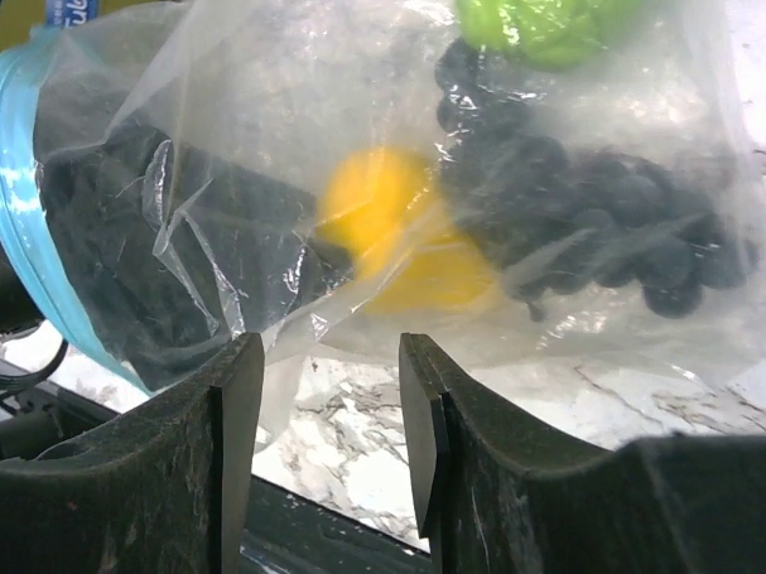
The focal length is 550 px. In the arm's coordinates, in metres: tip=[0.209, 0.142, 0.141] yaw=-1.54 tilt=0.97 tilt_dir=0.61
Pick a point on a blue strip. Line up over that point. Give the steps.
Blue strip: pixel (17, 75)
Going straight down, the gripper lands at: (515, 287)
Offset right in the image ≈ -0.082 m
Offset up in the image ≈ 0.076 m
Image right, in the arm's axes = (cos(yaw), sin(yaw)) = (cos(-1.54), sin(-1.54)) = (0.031, -1.000)
Image up, in the arm's axes = (-sin(yaw), cos(yaw)) = (1.000, 0.031)
Move = offset right · image right + offset up · image up = -0.082 · (0.031, -1.000) + 0.076 · (1.000, 0.031) = (0.073, 0.084) m
Goal = tip + move = (0.209, 0.142) + (0.073, 0.084) = (0.282, 0.226) m
Length of the move = √(0.073² + 0.084²) = 0.111 m
Lined up before moving (within 0.02 m)? 0.111 ≥ 0.02, so no
